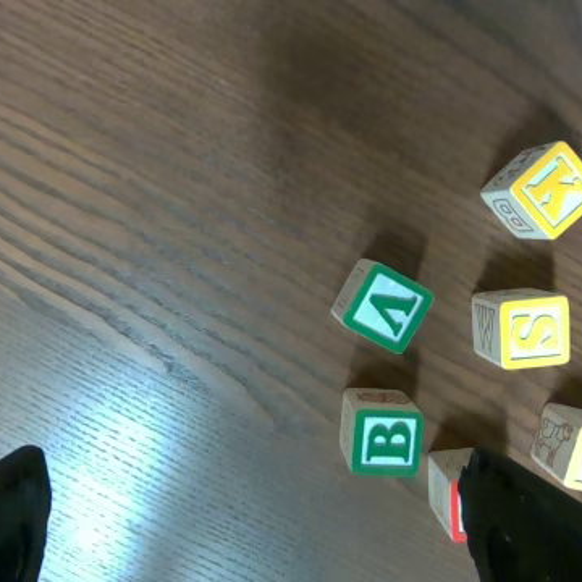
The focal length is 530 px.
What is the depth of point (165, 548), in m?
0.27
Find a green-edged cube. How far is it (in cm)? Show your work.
Location: (382, 304)
Edges: (365, 335), (398, 274)
Size in the image = √((398 - 365)² + (335 - 274)²) = 69 px
Real size ≈ 2.9 cm
Distance = focal length · real size / size in the image = 530 · 2.9 / 69 = 22.3 cm
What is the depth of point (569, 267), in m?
0.25
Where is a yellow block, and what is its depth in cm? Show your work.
Location: (558, 188)
Edges: (533, 163), (580, 216)
Size in the image = √((580 - 533)² + (216 - 163)²) = 71 px
Real size ≈ 3.0 cm
Distance = focal length · real size / size in the image = 530 · 3.0 / 71 = 22.4 cm
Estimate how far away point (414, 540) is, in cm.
26.8
